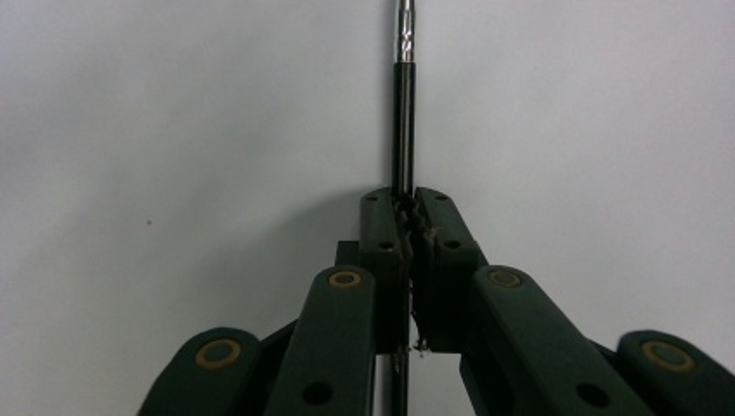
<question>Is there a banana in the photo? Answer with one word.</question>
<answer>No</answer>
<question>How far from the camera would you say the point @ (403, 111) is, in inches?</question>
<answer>4.1</answer>
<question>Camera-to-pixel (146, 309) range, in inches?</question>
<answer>4.2</answer>
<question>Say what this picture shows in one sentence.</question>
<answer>A dark robotic gripper is holding a slim black rod with a shiny metal section over a pale, plain surface.</answer>
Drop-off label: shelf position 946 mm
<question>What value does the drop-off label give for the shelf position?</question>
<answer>946 mm</answer>
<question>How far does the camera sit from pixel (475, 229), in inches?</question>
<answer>4.4</answer>
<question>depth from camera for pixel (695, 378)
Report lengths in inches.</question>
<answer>2.0</answer>
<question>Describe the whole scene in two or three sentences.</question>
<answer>A dark two-fingered gripper reaches in from the bottom of the view, with its jaws closed around a thin black stick that has a silvery metal part near the top. The background is a plain whitish-grey surface with soft shadows and a tiny dark speck on the left.</answer>
